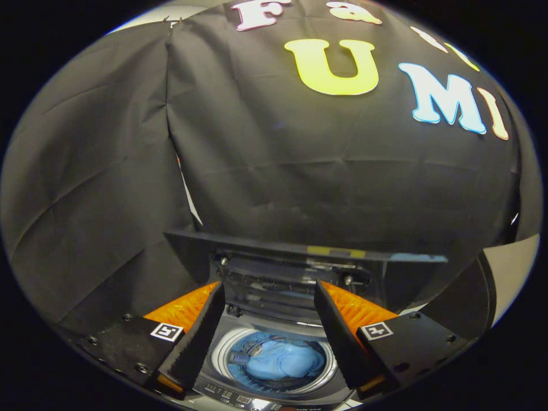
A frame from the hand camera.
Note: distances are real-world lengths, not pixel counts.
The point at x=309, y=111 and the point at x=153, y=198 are 64.9 centimetres apart.
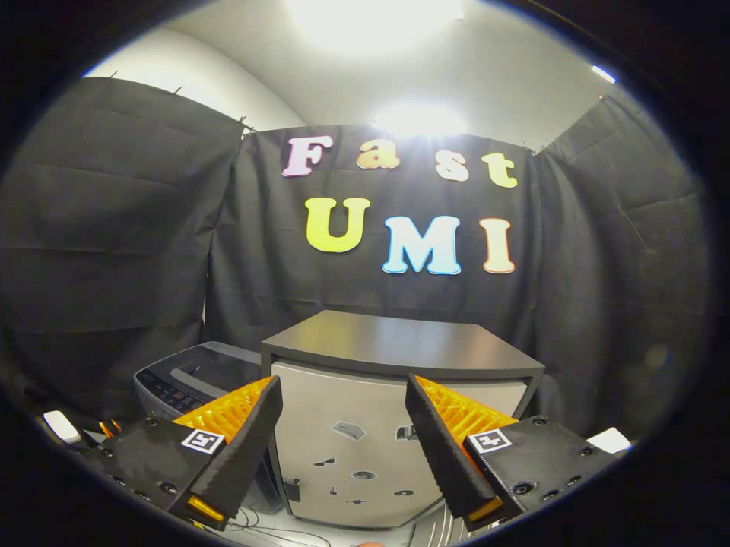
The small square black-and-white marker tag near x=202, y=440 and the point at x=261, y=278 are 64.4 centimetres apart.
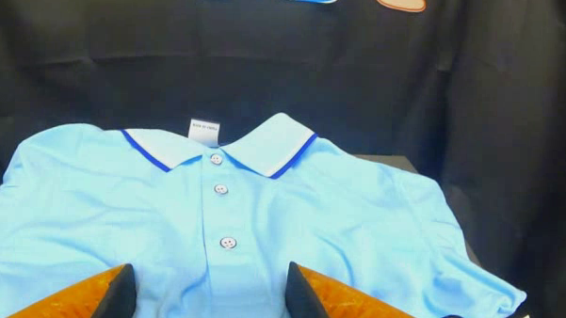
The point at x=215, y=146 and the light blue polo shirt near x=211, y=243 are 12.8 centimetres apart.
